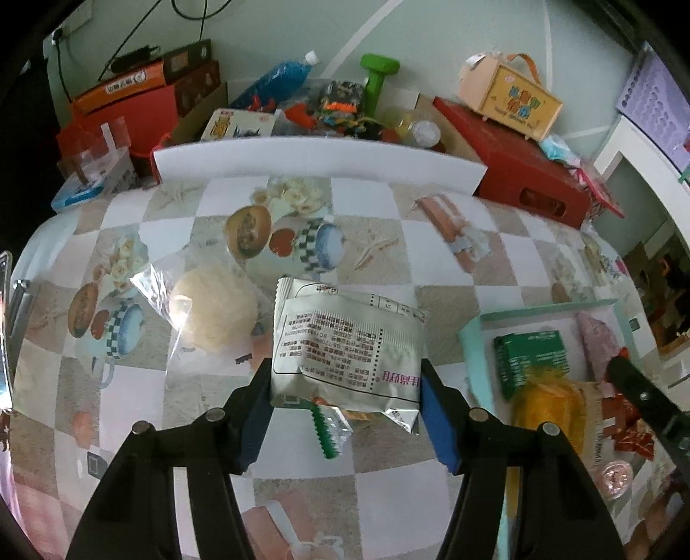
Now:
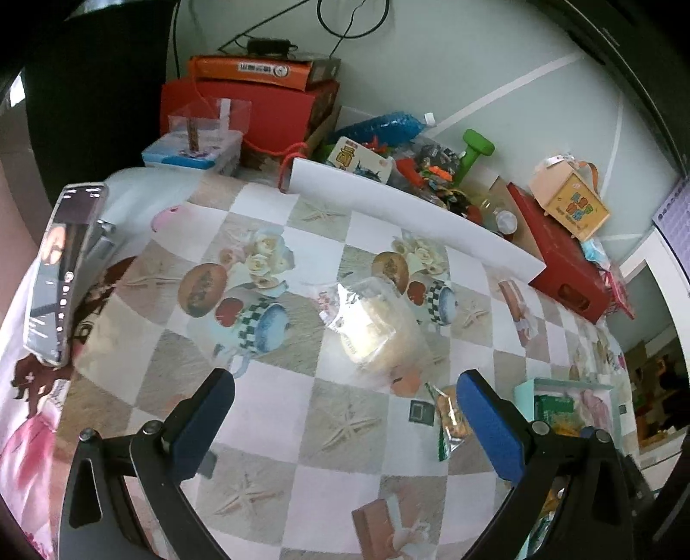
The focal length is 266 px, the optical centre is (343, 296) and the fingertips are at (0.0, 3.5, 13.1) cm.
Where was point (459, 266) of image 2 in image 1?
[350, 194]
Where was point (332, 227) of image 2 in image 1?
[184, 205]
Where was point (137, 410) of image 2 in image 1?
[57, 432]
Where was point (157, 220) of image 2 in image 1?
[56, 261]
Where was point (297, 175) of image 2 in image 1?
[162, 165]
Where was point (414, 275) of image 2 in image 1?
[279, 222]
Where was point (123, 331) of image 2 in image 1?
[36, 367]
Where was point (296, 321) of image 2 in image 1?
[147, 316]
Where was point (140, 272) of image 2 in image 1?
[40, 314]
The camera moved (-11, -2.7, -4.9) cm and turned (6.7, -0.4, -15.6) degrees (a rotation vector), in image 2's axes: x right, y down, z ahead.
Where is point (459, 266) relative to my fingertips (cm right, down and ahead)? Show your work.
In image 1: (350, 194)
Lens distortion: too large to triangulate
Estimated depth ≈ 29.6 cm
Right of the camera ≈ 13.9 cm
Down from the camera ≈ -3.7 cm
From the fingertips = (right, down, depth) - fingertips = (13.9, -3.7, 29.6) - (0.0, 3.5, 13.1) = (13.9, -7.2, 16.5) cm
Between the fingers? no
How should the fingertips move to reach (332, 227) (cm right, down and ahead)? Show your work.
In image 1: (184, 205)
Lens distortion: too large to triangulate
Estimated depth ≈ 26.4 cm
Right of the camera ≈ -1.1 cm
Down from the camera ≈ -7.0 cm
From the fingertips = (right, down, depth) - fingertips = (-1.1, -7.0, 26.4) - (0.0, 3.5, 13.1) = (-1.1, -10.5, 13.3) cm
Between the fingers? no
